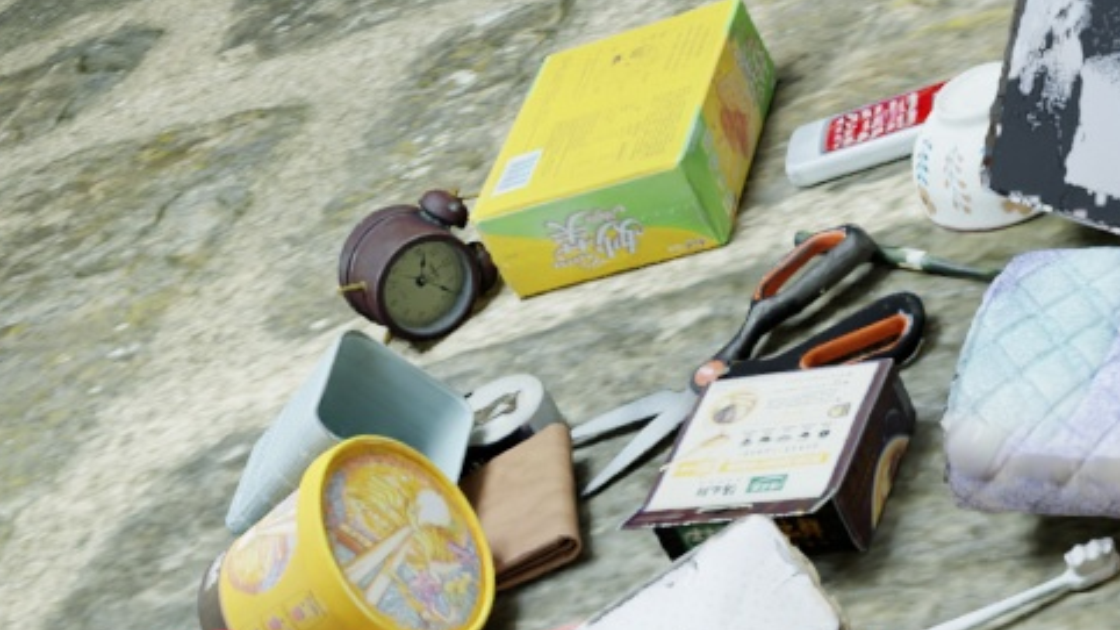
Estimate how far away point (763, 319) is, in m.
1.18
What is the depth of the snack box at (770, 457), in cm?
107.7
